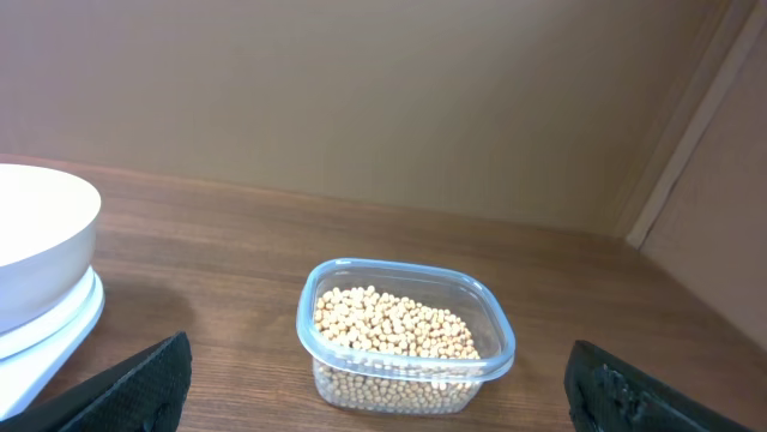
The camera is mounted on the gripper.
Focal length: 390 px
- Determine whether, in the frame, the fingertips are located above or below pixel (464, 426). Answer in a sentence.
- In the frame, the fingertips are above pixel (464, 426).
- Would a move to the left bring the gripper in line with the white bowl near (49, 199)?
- Yes.
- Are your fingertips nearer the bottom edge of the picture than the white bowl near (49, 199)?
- Yes.
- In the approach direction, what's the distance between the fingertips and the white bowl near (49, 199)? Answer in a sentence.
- The fingertips would draw even with the white bowl near (49, 199) after a forward move of 22 centimeters.
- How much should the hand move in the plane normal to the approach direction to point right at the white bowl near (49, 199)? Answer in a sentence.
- The sideways and vertical offset from the gripper's axis to the white bowl near (49, 199) is 28 centimeters to the left and 5 centimeters down.
